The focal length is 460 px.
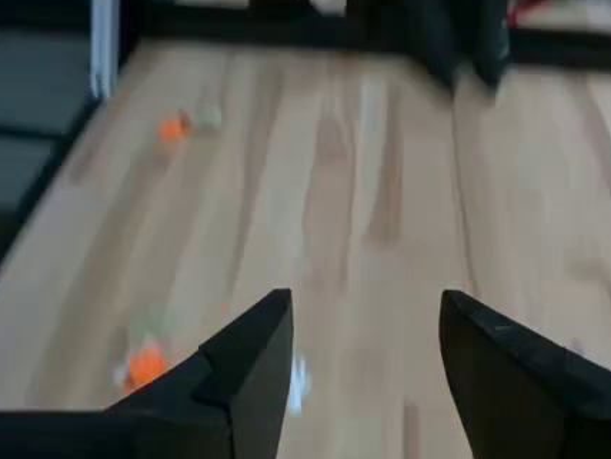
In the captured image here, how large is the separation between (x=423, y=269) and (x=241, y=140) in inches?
8.77

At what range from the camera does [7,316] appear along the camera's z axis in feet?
1.152

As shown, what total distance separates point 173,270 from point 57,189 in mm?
150

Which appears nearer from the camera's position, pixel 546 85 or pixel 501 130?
pixel 501 130

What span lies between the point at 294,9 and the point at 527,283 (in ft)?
1.343

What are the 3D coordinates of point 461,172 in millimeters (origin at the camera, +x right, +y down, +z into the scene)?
(150, -55, 438)

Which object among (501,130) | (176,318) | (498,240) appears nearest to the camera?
(176,318)

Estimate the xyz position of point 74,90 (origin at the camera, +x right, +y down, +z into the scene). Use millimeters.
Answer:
(-258, -155, 538)

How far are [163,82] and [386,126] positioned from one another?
0.256m

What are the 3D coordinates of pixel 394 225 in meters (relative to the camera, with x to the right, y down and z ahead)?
(0.078, -0.004, 0.399)

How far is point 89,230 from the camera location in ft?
1.318

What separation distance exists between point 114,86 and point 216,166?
181mm

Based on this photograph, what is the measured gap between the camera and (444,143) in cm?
46.3

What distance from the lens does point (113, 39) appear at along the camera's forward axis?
526mm

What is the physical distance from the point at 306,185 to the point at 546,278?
0.720 ft

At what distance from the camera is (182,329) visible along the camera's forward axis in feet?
1.123

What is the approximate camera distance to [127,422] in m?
0.036

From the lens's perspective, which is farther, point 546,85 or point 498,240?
point 546,85

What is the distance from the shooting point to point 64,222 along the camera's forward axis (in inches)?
16.06

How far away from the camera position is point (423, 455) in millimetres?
283

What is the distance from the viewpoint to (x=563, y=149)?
17.97 inches

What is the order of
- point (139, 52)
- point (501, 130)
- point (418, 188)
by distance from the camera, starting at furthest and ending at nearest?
1. point (139, 52)
2. point (501, 130)
3. point (418, 188)

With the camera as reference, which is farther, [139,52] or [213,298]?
[139,52]
